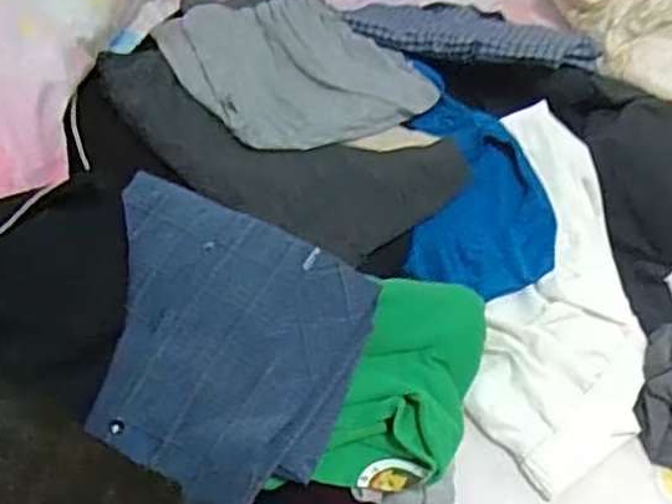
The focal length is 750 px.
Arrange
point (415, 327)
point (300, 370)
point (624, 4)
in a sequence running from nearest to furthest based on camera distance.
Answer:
point (300, 370)
point (415, 327)
point (624, 4)

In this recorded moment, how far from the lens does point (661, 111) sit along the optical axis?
0.827 m

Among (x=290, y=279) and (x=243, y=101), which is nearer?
(x=290, y=279)

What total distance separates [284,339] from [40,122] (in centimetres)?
27.7

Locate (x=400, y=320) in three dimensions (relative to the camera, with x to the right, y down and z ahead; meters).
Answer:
(0.056, 0.060, 0.660)

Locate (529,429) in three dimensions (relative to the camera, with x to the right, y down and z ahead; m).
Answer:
(0.179, 0.165, 0.686)

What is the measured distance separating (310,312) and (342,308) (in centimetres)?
2.6

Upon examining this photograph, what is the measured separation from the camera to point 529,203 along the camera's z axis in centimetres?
76.3

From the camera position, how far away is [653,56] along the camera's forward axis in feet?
3.370

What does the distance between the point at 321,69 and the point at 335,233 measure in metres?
0.192

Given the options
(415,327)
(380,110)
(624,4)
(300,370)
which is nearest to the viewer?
(300,370)

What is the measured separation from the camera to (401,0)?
1.200 metres

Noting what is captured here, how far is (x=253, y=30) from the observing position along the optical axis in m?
0.800

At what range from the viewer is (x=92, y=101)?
702mm

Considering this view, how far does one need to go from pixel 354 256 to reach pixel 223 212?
0.458 feet

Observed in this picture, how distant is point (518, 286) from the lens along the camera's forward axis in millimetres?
752

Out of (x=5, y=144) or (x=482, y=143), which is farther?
(x=482, y=143)

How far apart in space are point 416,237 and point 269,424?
0.829 ft

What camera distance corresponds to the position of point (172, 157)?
0.681 meters

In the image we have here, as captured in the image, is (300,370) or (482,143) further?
(482,143)

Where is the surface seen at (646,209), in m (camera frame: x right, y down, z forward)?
(0.342, -0.047, 0.813)

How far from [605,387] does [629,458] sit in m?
0.069

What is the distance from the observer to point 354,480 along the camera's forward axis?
2.007 ft
